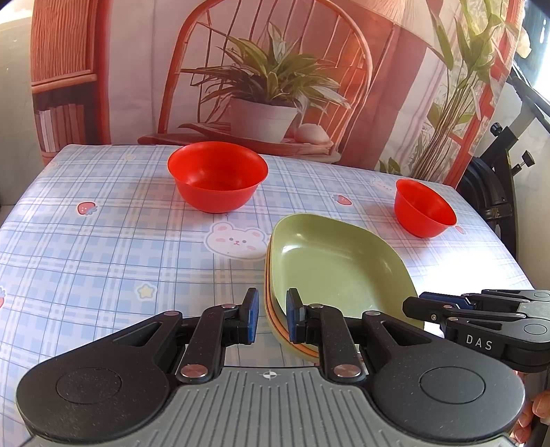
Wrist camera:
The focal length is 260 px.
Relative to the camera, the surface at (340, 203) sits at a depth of 384 millimetres.
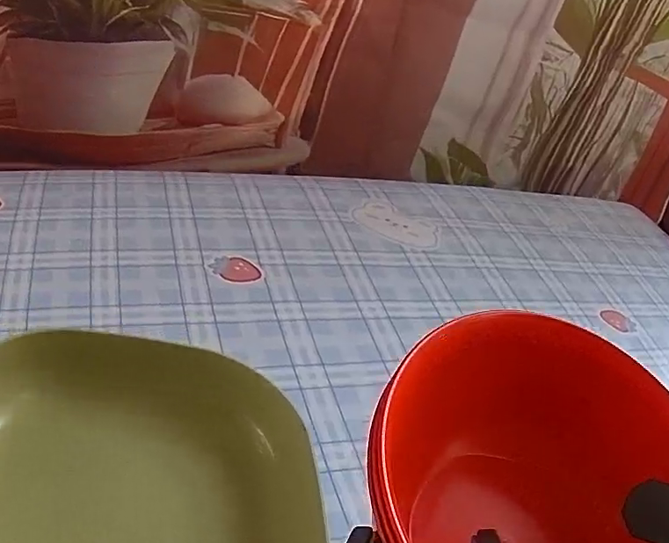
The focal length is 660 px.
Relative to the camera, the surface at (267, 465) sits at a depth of 259 millimetres.
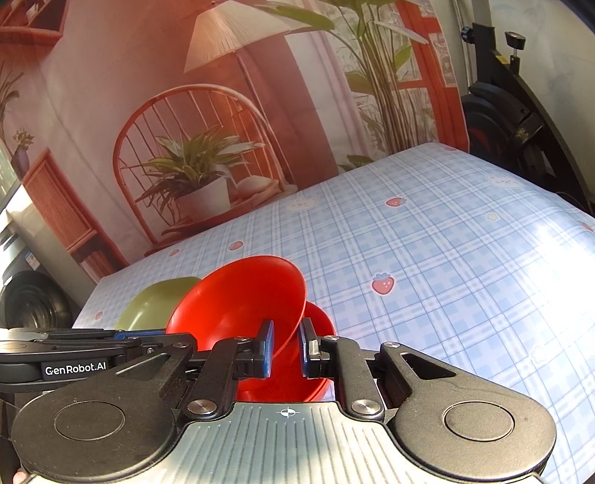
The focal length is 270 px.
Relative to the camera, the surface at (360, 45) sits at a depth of 466 millimetres.
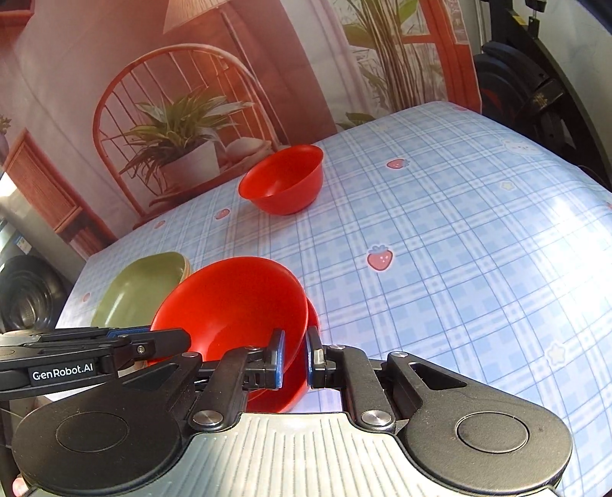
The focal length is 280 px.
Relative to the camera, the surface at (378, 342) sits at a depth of 211 millimetres.
